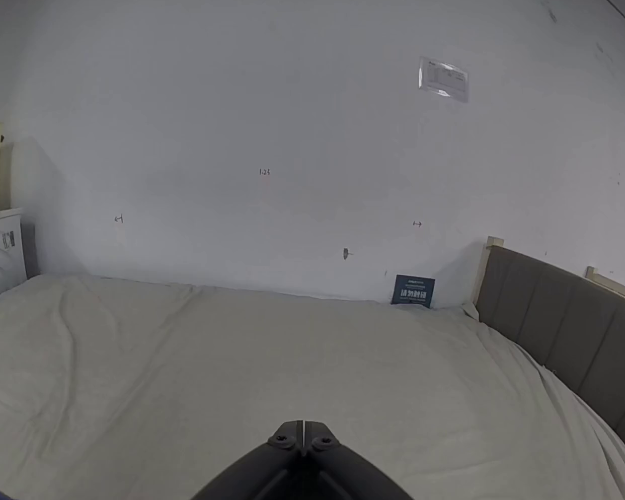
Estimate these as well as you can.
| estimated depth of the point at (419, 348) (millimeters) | 723 |
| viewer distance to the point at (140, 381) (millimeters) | 454 |
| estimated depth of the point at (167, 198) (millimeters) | 1070 |
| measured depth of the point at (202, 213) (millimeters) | 1084 |
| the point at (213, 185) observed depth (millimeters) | 1068 |
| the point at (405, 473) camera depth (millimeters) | 323 |
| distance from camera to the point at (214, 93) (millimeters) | 1007 |
